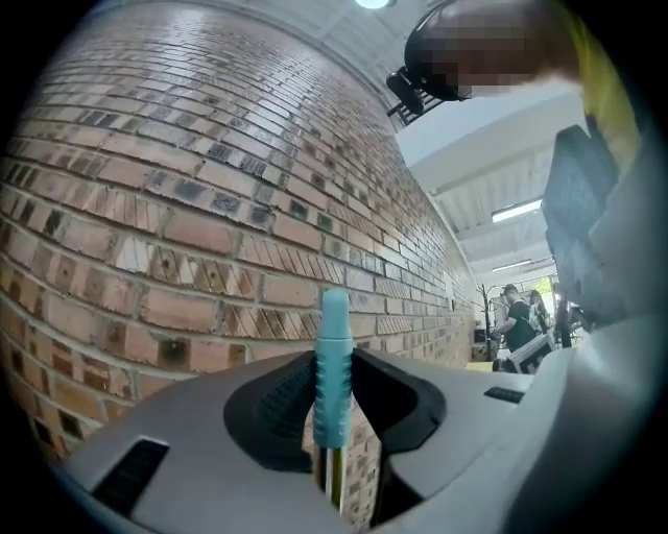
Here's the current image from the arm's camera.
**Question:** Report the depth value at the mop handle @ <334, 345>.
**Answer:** Approx. 9.4 cm

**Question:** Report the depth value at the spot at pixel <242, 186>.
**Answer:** Approx. 26.3 cm

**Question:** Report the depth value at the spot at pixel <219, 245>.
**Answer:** Approx. 22.1 cm

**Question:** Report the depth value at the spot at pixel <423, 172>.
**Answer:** Approx. 118.5 cm

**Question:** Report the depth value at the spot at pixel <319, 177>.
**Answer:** Approx. 41.1 cm

